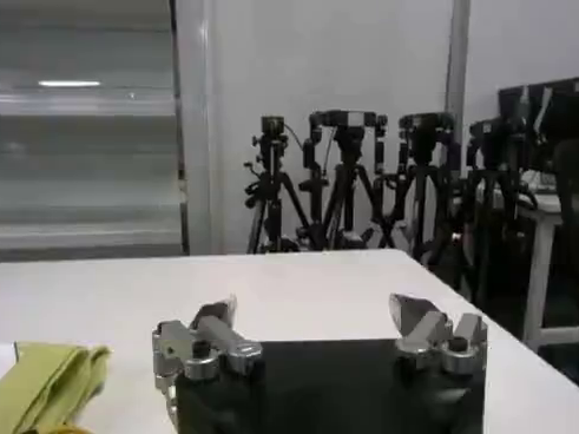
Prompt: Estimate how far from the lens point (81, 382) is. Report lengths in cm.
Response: Depth: 32.4 cm.

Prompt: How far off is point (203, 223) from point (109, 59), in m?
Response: That's roughly 0.694 m.

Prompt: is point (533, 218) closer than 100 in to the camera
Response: yep

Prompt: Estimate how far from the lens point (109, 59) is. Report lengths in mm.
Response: About 1457 mm.

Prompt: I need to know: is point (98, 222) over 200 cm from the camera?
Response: nope

